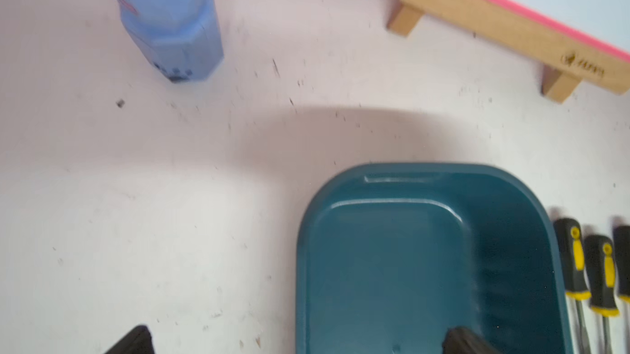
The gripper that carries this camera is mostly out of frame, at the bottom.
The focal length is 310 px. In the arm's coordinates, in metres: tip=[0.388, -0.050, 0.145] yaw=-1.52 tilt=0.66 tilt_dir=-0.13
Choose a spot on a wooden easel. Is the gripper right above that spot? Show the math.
Wooden easel: at (573, 61)
Going straight down, the gripper lands at: (272, 280)
Error right in the picture ≈ 0.218 m
Error up in the picture ≈ 0.146 m
Picture right, in the arm's axes = (cos(yaw), sin(yaw)) = (cos(-1.52), sin(-1.52)) = (0.051, -0.999)
Picture up, in the arm's axes = (-sin(yaw), cos(yaw)) = (0.999, 0.051)
Move = error right · picture right + error up · picture up = 0.218 · (0.051, -0.999) + 0.146 · (0.999, 0.051) = (0.157, -0.210) m
Goal = tip + move = (0.388, -0.050) + (0.157, -0.210) = (0.545, -0.260) m
Distance to move = √(0.157² + (-0.210)²) = 0.262 m
Lined up (within 0.02 m)? 0.262 ≥ 0.02, so no
